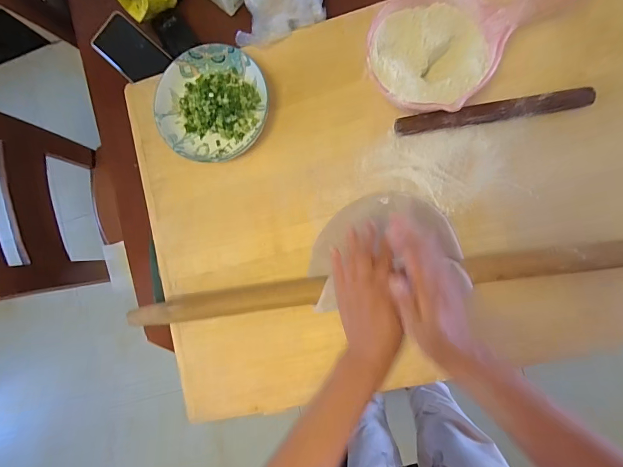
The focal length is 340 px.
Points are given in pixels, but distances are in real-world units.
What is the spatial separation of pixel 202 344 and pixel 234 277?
11.5 cm

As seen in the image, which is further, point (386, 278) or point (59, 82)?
point (59, 82)

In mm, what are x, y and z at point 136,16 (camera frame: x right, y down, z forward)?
(-305, -380, 597)

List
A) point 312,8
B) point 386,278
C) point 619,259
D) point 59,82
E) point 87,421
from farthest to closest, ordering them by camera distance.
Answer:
point 59,82, point 87,421, point 312,8, point 619,259, point 386,278

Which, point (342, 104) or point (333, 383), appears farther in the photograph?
point (342, 104)

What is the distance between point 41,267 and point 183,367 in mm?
471

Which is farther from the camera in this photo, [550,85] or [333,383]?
[550,85]

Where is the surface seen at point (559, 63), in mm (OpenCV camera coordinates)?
(335, -229, 461)

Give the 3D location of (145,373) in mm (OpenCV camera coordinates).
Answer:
(-728, 615, 1499)

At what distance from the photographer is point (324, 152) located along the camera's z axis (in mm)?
514

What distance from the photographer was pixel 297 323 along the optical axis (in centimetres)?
50.8

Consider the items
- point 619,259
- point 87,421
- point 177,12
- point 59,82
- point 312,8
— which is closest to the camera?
point 619,259

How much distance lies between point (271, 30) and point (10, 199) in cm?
67.6

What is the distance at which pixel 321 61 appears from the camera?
0.52m

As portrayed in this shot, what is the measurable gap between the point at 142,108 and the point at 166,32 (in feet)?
0.48

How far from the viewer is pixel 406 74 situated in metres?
0.42

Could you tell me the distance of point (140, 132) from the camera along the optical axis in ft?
1.84

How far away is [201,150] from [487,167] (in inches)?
16.60

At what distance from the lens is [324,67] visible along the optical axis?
0.52 metres

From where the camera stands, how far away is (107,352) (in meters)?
1.46

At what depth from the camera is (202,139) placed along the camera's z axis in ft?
1.75

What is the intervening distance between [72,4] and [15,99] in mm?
1148

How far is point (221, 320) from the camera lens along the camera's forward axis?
1.714 ft
